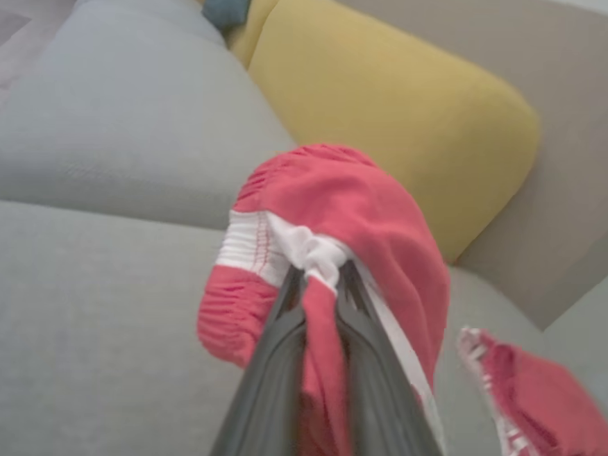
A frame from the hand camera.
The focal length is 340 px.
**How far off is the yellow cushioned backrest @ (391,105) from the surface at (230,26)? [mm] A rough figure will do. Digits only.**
1256

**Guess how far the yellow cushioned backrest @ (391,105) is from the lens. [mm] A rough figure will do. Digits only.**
655

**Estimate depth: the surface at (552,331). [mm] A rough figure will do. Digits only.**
836

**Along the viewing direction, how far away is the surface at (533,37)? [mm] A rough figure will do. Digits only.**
756

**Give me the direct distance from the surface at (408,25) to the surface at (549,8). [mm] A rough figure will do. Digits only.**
487

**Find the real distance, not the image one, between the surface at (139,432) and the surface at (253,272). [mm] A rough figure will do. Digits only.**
168

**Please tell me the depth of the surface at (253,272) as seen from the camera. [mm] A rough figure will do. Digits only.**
96

